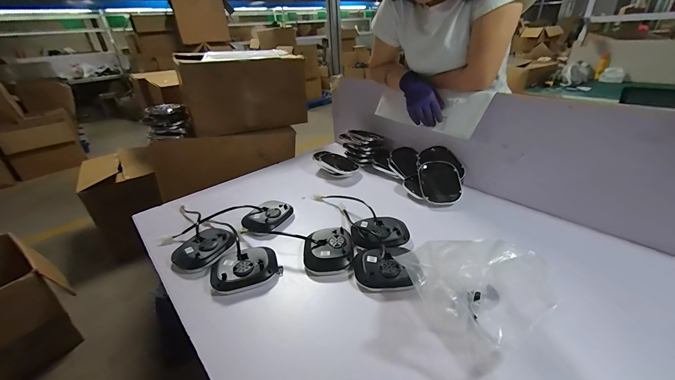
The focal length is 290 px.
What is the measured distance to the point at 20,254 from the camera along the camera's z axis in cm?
134.4

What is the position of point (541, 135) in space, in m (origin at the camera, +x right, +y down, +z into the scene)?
(0.513, -0.136, 0.719)

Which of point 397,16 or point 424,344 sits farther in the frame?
point 397,16

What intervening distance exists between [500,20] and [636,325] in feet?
2.232

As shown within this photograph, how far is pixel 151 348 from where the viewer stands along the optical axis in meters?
1.301

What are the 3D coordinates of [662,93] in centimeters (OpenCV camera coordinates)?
(173.2, -51.5, 152.5)

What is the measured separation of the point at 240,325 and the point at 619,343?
2.327 ft

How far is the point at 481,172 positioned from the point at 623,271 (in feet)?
1.217

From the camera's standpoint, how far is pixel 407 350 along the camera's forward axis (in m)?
0.474

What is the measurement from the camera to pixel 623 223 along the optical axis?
630 millimetres

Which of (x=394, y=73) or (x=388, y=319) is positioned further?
(x=394, y=73)

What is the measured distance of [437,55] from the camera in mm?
767

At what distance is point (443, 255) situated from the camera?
48.7 centimetres

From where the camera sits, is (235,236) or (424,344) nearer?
(424,344)

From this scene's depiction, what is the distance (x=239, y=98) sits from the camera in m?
1.280

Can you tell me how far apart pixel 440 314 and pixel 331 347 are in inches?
7.75

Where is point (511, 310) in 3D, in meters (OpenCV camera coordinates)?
(0.315, 0.217, 0.517)

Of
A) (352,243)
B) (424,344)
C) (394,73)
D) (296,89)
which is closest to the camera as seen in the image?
(424,344)

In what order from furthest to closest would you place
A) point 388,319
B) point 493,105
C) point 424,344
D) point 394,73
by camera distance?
point 394,73 > point 493,105 > point 388,319 > point 424,344

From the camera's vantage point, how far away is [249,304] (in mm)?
573

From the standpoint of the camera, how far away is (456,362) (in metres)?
0.447

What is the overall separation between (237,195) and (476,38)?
2.801 feet

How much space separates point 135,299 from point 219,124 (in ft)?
3.152
